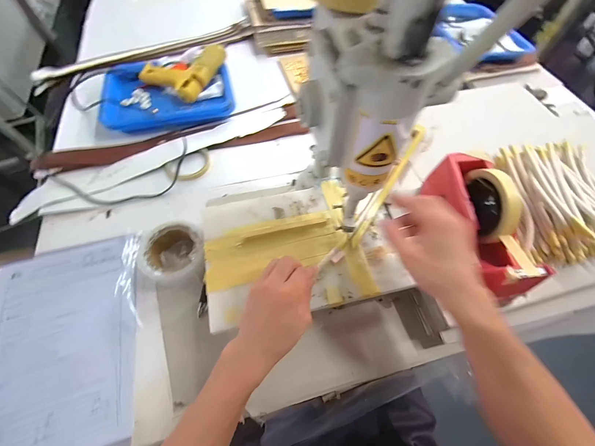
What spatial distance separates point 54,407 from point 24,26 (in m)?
2.203

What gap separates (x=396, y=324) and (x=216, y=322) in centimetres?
26.9

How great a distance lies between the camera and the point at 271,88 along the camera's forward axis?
0.648 metres

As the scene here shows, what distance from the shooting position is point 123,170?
0.544 metres

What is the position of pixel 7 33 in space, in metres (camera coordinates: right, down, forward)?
(-1.568, -1.024, 1.472)

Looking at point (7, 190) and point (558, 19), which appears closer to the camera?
point (7, 190)

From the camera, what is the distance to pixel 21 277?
0.433m

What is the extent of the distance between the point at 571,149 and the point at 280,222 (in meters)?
0.531

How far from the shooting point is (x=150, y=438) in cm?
34.6

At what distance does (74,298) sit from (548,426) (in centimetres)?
62.4

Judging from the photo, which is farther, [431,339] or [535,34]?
[535,34]

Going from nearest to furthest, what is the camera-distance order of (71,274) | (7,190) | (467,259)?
(467,259) < (71,274) < (7,190)

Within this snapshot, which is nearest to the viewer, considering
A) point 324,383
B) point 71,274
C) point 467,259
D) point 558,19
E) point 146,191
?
point 467,259

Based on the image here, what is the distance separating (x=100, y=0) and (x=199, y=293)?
100.6 centimetres

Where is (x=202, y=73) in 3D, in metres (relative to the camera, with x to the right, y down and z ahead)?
(-0.214, -0.338, 0.616)

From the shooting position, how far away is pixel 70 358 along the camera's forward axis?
1.277 ft

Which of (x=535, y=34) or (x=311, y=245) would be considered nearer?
(x=311, y=245)

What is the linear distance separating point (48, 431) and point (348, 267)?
440 millimetres

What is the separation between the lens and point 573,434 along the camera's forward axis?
266 mm

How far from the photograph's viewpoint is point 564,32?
149.9 centimetres

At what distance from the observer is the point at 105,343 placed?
1.304 ft

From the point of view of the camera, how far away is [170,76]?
2.075 feet

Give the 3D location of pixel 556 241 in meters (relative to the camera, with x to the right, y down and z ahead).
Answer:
(0.371, 0.026, 0.391)
